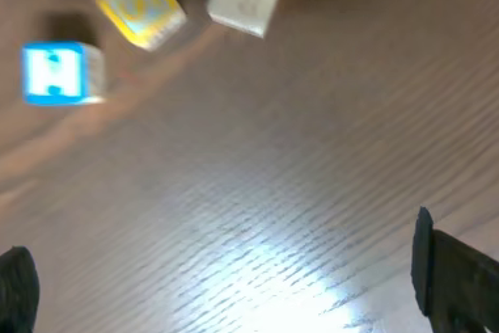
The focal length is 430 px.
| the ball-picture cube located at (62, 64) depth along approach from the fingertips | 13.1 centimetres |
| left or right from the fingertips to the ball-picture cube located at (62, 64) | left |
